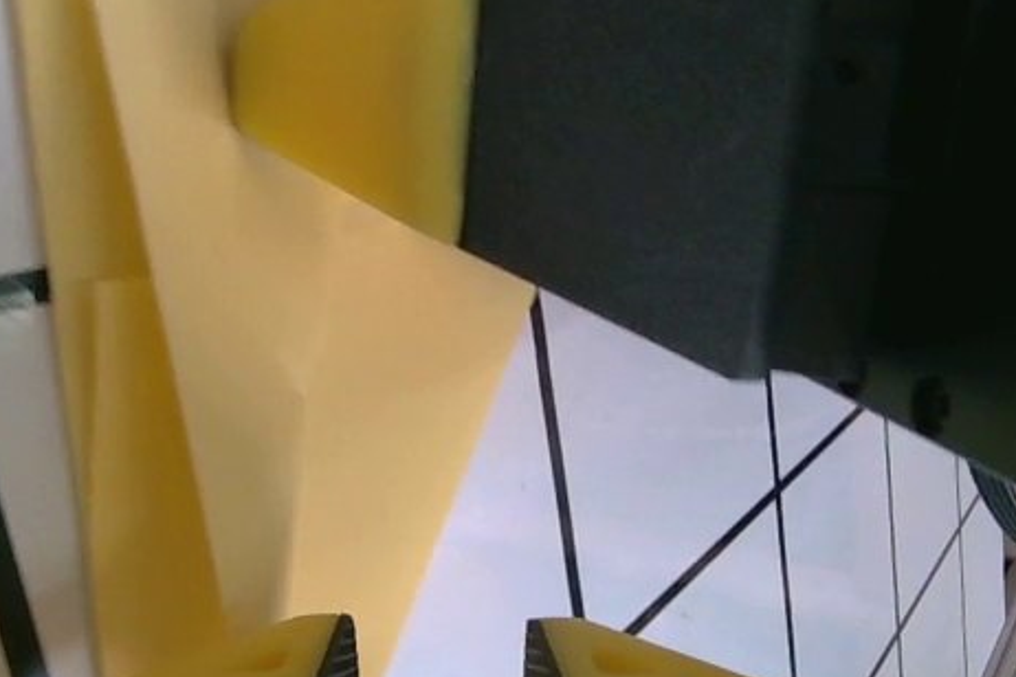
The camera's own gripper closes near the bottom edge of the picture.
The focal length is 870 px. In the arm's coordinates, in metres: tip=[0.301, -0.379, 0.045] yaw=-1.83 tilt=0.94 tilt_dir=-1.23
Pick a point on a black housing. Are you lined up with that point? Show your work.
Black housing: at (698, 71)
Spot straight below the gripper: (249, 594)
Error right in the picture ≈ 0.005 m
Error up in the picture ≈ 0.059 m
Picture right, in the arm's axes = (cos(yaw), sin(yaw)) = (cos(-1.83), sin(-1.83)) = (-0.256, -0.967)
Picture up, in the arm's axes = (-sin(yaw), cos(yaw)) = (0.967, -0.256)
Move = error right × picture right + error up × picture up = 0.005 × (-0.256, -0.967) + 0.059 × (0.967, -0.256) = (0.056, -0.020) m
Target = tip + move = (0.301, -0.379) + (0.056, -0.020) = (0.357, -0.399) m
Length of the move = √(0.056² + (-0.020)²) = 0.059 m
Lined up (within 0.02 m)? 0.059 ≥ 0.02, so no
